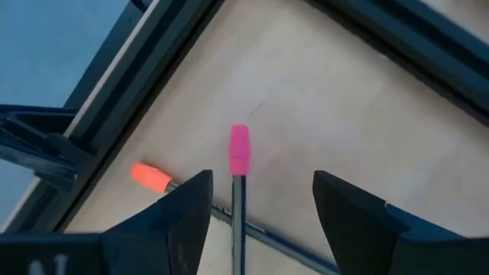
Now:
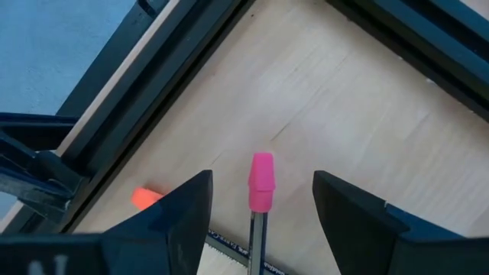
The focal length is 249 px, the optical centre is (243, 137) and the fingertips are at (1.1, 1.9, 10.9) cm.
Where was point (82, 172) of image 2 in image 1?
[87, 149]
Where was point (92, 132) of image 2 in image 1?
[92, 117]
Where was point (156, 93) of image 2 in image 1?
[145, 80]
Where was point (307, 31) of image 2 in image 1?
[277, 18]
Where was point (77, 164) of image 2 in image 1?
[82, 143]
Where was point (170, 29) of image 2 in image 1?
[153, 24]
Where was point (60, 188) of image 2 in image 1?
[70, 163]
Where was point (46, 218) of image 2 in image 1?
[59, 189]
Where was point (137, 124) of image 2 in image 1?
[131, 107]
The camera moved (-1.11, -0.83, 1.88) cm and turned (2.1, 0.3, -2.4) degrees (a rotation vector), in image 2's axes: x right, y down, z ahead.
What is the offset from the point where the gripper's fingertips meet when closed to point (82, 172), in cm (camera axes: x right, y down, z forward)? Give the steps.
Match in image 1: (87, 149)
Lens distortion: small
With the camera's turn undone = (87, 149) rotated by (-2.1, -0.3, 2.4) degrees = (84, 152)
Shift in y = 152 - 172 = -20 px
Pixels from centre = 152 - 137 = 15 px
Depth = (focal length * move down - pixels from centre * move ahead) / shift = (249 * (-0.83) - 15 * 1.88) / (-20) = (-206.67 - 28.2) / (-20) = -234.87 / (-20) = 11.7 cm
Right of the camera = (x - centre x) * depth / focal length = (82 - 243) * 11.7 / 249 = -7.6 cm
Down from the camera = (y - centre y) * depth / focal length = (172 - 137) * 11.7 / 249 = 1.6 cm
Offset = (right, down, depth) - fingertips = (-7.6, 1.6, 11.7) - (1.1, 1.9, 10.9) = (-8.7, -0.3, 0.8) cm
Between the fingers? no
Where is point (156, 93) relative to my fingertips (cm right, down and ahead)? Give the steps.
Match in image 1: (145, 80)
Lens distortion: small, but there's too little parallax to triangulate reliably
Estimated depth ≈ 11.5 cm
Right of the camera = (x - centre x) * depth / focal length = (156 - 243) * 11.5 / 249 = -4.0 cm
Down from the camera = (y - centre y) * depth / focal length = (93 - 137) * 11.5 / 249 = -2.0 cm
Offset = (right, down, depth) - fingertips = (-4.0, -2.0, 11.5) - (1.1, 1.9, 10.9) = (-5.1, -3.9, 0.6) cm
Between the fingers? no
